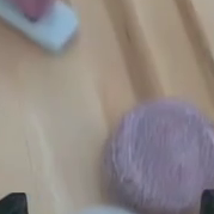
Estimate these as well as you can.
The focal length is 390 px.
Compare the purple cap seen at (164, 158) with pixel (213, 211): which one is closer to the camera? pixel (213, 211)
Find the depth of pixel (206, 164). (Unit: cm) 19.4 cm
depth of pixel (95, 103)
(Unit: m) 0.240 m
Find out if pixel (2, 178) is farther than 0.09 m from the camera yes
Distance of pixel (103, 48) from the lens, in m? 0.256 m
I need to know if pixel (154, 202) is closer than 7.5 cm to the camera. no
